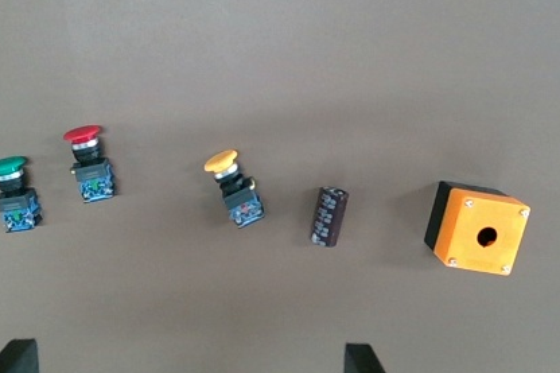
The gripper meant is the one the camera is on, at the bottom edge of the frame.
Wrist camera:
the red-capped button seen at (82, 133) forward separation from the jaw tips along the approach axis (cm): 39
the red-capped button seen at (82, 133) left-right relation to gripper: left
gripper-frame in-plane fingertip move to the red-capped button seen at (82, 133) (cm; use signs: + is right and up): (-14, 5)
